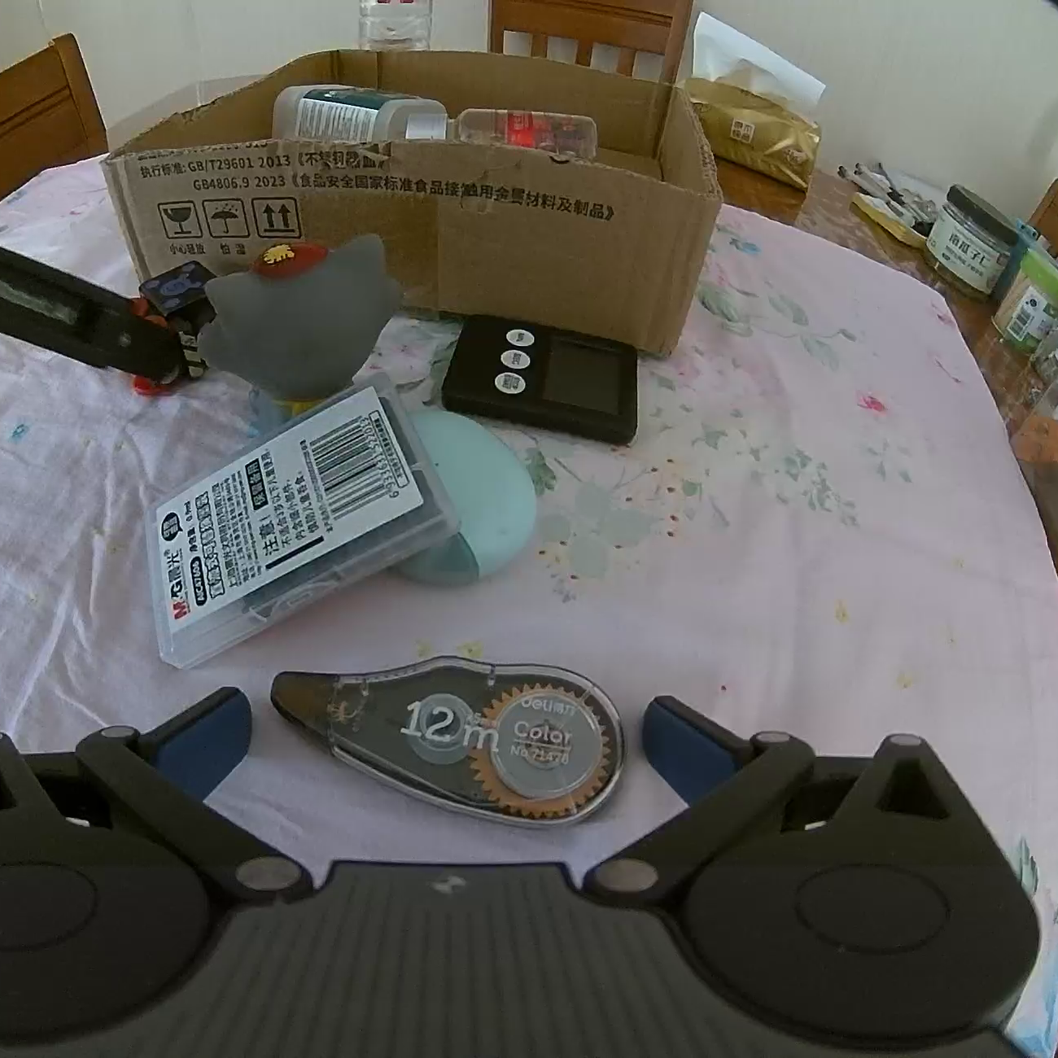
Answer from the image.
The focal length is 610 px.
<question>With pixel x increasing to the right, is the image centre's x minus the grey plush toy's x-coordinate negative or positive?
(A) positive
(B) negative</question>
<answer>(A)</answer>
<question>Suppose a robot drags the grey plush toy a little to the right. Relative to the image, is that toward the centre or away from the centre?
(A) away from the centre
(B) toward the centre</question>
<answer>(B)</answer>
